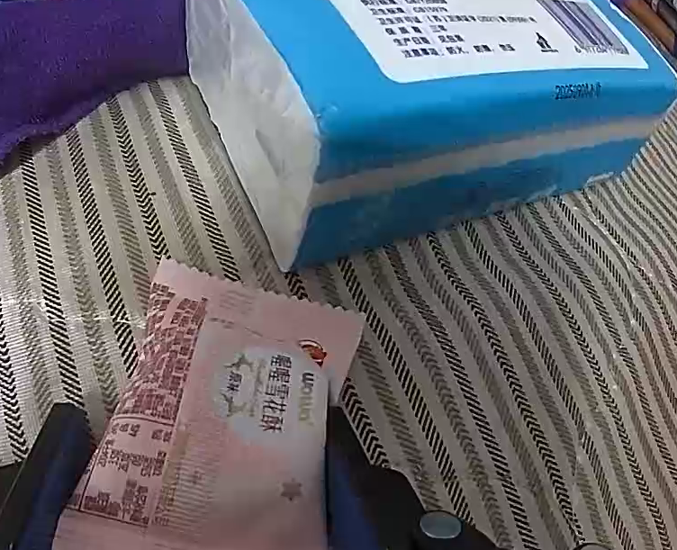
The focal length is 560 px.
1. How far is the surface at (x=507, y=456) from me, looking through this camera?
0.14 m
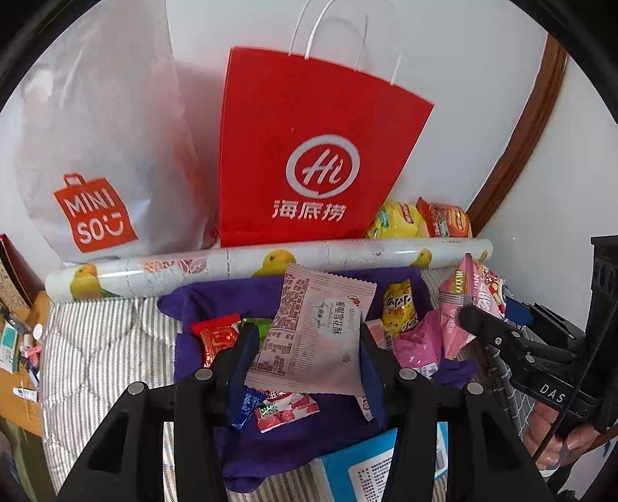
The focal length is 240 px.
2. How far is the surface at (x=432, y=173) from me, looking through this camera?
0.45 m
